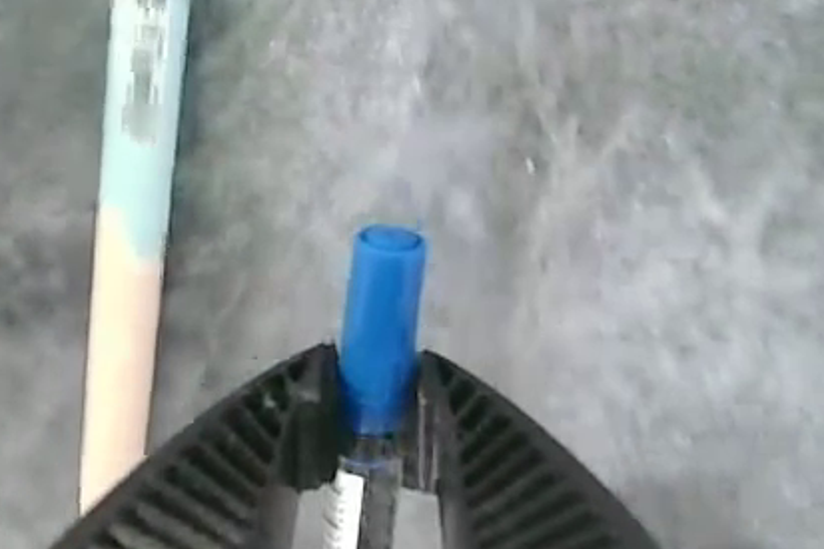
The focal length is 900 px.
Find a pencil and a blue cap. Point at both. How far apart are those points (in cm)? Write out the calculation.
Pencil: pixel (140, 134), depth ≈ 15.7 cm
Blue cap: pixel (380, 302), depth ≈ 12.4 cm
Difference in the image plane ≈ 5.1 cm
Depth difference = 15.7 - 12.4 = 3.3 cm
Distance = √(difference in the image plane² + depth difference²) = √(5.1² + 3.3²) = 6.1 cm
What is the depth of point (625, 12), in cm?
15.9
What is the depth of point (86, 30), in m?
0.167
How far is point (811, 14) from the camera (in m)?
0.156
